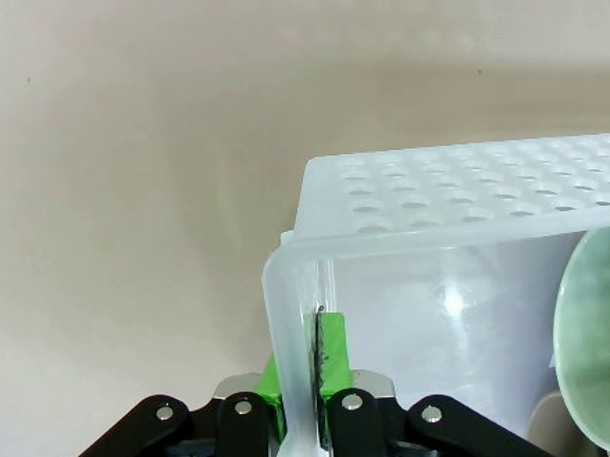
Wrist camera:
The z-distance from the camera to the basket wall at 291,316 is 11 cm.
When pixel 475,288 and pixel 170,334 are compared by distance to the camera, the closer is pixel 475,288.
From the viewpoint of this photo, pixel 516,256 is 20 cm away.
